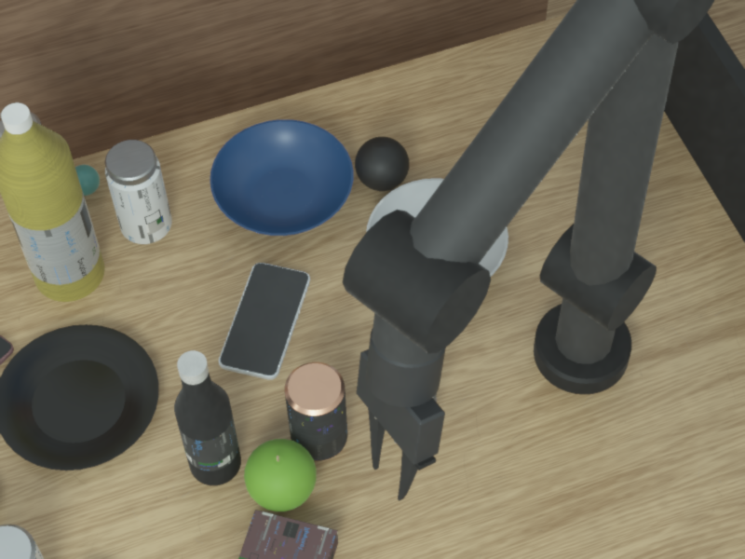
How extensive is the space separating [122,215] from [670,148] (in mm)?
712

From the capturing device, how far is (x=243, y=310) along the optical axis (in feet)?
5.91

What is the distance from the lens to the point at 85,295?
182.1cm

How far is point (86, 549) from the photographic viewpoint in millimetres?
1646

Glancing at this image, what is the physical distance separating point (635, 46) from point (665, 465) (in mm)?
647

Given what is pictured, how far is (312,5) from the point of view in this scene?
6.992 ft

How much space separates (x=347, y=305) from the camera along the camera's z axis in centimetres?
181.2

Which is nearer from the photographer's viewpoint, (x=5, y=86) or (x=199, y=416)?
(x=199, y=416)

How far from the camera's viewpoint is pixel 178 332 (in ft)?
5.89

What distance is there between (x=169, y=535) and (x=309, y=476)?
174 millimetres

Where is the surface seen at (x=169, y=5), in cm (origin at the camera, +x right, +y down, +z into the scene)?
(-27.8, -37.5, 202.9)

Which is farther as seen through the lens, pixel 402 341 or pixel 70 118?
pixel 70 118

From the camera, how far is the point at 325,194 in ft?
6.21

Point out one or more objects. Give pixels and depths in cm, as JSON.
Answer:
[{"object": "can", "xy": [317, 409], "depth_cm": 159.9}, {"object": "ball", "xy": [88, 179], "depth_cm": 187.6}]

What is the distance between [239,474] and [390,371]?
444 millimetres

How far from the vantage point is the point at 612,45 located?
46.78 inches

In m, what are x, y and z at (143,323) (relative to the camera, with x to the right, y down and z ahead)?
(-0.278, 0.054, 1.802)

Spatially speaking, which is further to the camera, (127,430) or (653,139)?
(127,430)
